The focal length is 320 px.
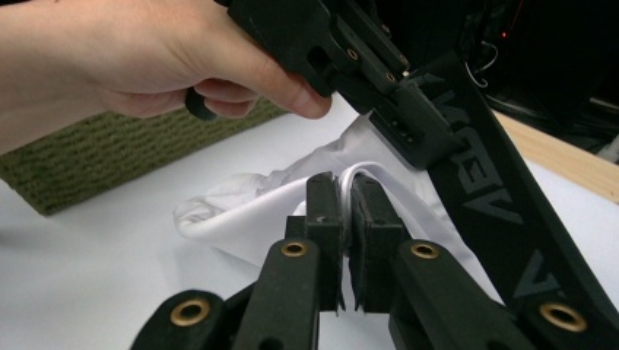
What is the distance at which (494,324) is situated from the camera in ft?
0.160

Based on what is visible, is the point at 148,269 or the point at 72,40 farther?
the point at 148,269

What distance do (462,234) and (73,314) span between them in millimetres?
278

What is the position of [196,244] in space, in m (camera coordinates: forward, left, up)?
(0.264, 0.094, -0.058)

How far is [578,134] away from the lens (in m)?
1.457

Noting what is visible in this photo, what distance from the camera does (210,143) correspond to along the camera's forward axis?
38.2 centimetres

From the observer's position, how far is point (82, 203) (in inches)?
12.73

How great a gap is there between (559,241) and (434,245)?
3.76 inches

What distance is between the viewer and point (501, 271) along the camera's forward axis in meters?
0.142

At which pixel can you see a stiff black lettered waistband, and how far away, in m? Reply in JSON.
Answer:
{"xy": [504, 197], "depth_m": 0.135}

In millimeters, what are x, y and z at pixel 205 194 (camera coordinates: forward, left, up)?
(316, 104, -20)

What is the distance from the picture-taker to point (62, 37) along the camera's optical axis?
0.429ft

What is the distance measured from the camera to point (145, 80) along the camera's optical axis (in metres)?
0.142

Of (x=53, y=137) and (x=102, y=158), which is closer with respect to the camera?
(x=53, y=137)

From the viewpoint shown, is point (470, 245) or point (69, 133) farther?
point (69, 133)

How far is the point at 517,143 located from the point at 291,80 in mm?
378

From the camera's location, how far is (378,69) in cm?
12.5

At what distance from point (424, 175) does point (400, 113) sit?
36 mm
